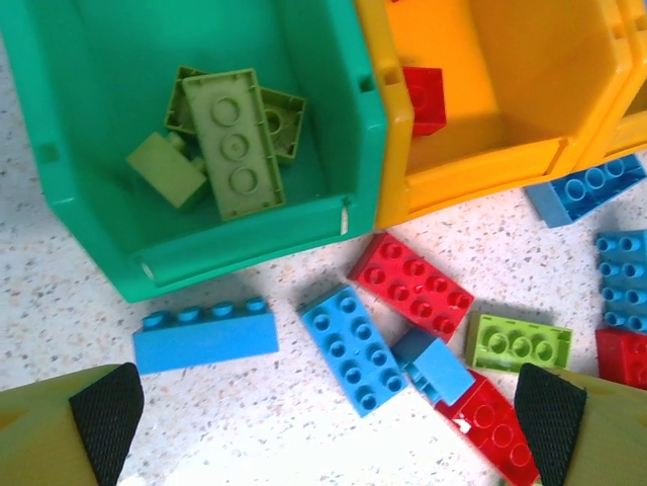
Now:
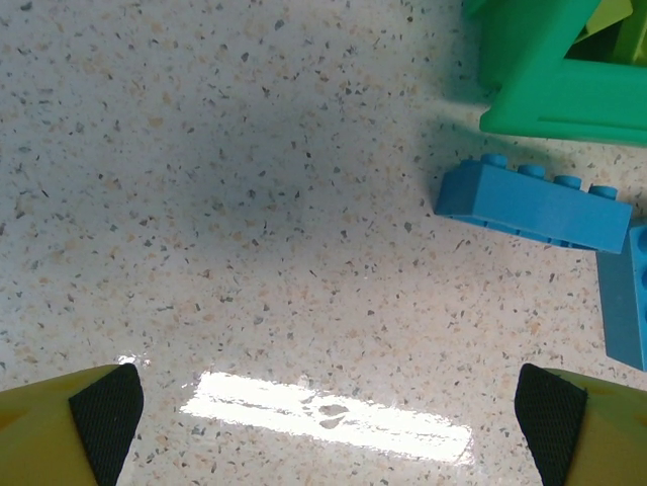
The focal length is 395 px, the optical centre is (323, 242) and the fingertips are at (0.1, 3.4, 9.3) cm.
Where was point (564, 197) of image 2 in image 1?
[210, 331]
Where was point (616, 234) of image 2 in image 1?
[269, 339]
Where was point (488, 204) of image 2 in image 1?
[148, 362]
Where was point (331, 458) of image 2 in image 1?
out of view
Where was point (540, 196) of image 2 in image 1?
[187, 339]
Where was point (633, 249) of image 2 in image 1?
[309, 331]
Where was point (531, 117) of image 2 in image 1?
[149, 288]
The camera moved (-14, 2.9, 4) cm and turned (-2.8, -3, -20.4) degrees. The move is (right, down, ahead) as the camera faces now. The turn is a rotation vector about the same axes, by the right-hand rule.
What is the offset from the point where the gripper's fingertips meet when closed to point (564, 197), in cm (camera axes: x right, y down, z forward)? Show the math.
In image 1: (210, 331)
Lens distortion: small
Without the rotation = (210, 331) rotated by (2.8, 3, 20.4) degrees = (212, 270)
Shift in x = 212 − 564 = -352 px
Pixels from centre = 212 − 323 = -111 px
Depth = (focal length × move right − pixels from centre × move ahead) / shift = (395 × (-14) − (-111) × 4) / (-352) = (-5530 − (-444)) / (-352) = -5086 / (-352) = 14.4 cm
Right of the camera ≈ 8.9 cm
Down from the camera ≈ -1.7 cm
From the fingertips = (right, down, depth) − fingertips = (8.9, -1.7, 14.4) − (0.1, 3.4, 9.3) = (8.8, -5.1, 5.1) cm
Would the fingertips close on that exact spot? no
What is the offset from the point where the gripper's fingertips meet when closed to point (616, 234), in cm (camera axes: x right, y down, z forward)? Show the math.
In image 1: (269, 339)
Lens distortion: small
Without the rotation = (269, 339) rotated by (2.8, 3, 20.4) degrees = (263, 298)
Shift in x = 263 − 616 = -353 px
Pixels from centre = 263 − 323 = -60 px
Depth = (focal length × move right − pixels from centre × move ahead) / shift = (395 × (-14) − (-60) × 4) / (-353) = (-5530 − (-240)) / (-353) = -5290 / (-353) = 15.0 cm
Right of the camera ≈ 11.3 cm
Down from the camera ≈ -0.3 cm
From the fingertips = (right, down, depth) − fingertips = (11.3, -0.3, 15.0) − (0.1, 3.4, 9.3) = (11.2, -3.7, 5.7) cm
Would the fingertips close on that exact spot? no
